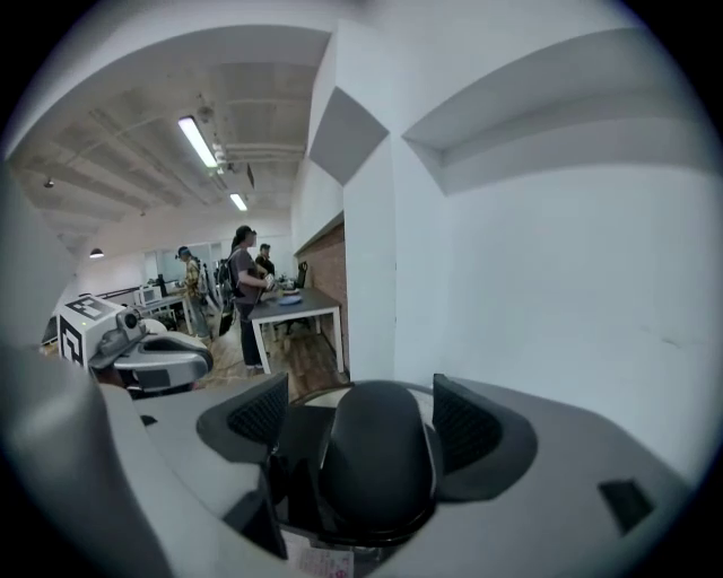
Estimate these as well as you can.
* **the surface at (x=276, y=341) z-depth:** 96 in
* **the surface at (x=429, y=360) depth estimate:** 21 in
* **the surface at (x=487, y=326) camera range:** 15 in
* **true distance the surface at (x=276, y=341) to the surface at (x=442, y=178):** 109 in
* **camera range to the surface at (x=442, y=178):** 17 in
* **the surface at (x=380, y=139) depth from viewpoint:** 15 in
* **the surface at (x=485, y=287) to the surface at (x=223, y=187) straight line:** 177 in
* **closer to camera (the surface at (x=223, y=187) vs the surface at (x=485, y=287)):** the surface at (x=485, y=287)
